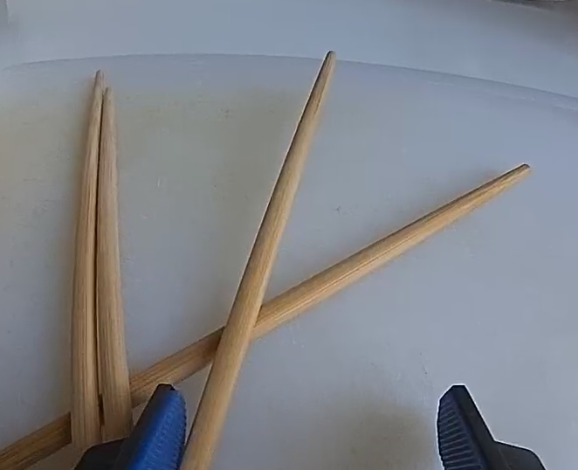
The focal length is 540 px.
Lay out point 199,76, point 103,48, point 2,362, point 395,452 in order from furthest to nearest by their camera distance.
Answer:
1. point 103,48
2. point 199,76
3. point 2,362
4. point 395,452

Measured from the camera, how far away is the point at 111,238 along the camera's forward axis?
174 mm

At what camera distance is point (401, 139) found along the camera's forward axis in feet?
0.705

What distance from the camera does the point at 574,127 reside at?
0.226m

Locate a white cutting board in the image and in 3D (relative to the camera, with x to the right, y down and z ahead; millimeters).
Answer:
(484, 293), at (60, 17, 156)

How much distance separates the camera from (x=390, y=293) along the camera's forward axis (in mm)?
158

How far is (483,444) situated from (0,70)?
0.351m

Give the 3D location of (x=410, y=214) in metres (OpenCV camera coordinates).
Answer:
(0.042, -0.007, 0.182)

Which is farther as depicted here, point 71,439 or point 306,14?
point 306,14

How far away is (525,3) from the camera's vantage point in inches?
15.00

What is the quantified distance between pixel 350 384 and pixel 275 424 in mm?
22

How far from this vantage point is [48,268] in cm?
16.9

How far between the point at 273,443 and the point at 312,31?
0.870 feet

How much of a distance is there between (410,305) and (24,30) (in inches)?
14.59

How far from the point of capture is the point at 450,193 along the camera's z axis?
7.48 inches

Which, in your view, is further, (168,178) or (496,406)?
(168,178)

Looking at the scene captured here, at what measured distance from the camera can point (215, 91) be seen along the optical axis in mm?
247

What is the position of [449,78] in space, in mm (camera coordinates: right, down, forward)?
(80, -80, 255)
